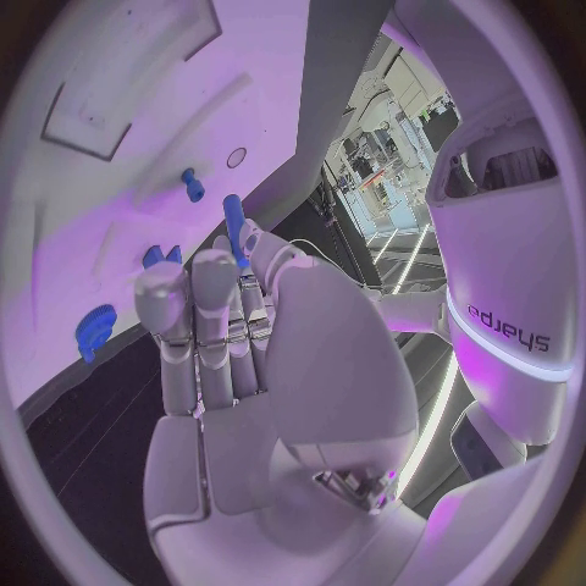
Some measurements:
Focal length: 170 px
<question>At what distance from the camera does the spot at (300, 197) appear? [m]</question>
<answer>0.532</answer>
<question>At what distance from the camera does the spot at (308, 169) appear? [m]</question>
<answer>0.343</answer>
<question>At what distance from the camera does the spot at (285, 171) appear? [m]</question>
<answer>0.267</answer>
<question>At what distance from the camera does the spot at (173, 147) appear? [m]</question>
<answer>0.078</answer>
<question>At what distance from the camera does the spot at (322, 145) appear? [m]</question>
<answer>0.276</answer>
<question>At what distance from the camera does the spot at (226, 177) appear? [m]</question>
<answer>0.155</answer>
